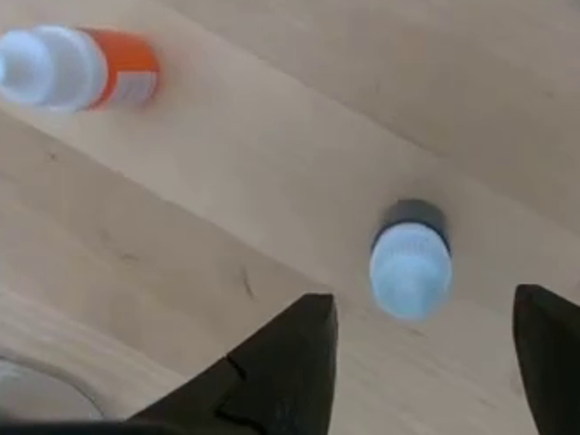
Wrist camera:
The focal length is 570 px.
Guess how far the point at (158, 100) is from the lens.
158 millimeters
The point at (326, 193) is how far from the camera?
152 millimeters
The point at (281, 202) — depth?
156 millimeters
